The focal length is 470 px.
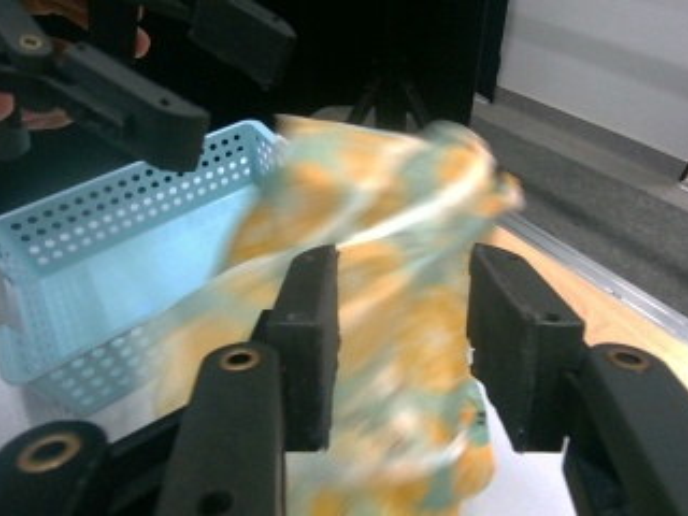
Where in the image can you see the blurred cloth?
(392,267)

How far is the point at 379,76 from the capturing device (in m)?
1.513

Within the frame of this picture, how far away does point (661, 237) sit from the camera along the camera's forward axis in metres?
1.312

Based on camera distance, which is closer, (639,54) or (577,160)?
(639,54)

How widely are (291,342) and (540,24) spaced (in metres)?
1.857

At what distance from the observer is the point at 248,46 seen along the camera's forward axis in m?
0.192

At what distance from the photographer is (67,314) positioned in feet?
1.544

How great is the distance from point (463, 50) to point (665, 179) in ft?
2.635

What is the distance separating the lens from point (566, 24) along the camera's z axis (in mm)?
1514

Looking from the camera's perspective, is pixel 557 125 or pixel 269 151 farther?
pixel 557 125

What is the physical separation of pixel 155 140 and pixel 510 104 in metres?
1.936

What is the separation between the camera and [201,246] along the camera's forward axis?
0.521 m

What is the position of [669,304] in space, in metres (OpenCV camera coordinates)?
(0.833, 0.118, 1.154)

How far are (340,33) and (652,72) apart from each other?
3.144 ft

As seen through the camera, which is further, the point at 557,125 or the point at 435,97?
the point at 557,125

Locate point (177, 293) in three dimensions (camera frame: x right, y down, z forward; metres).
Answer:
(-0.167, 0.036, 0.477)

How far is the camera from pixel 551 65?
162.9 centimetres

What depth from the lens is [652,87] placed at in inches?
55.07
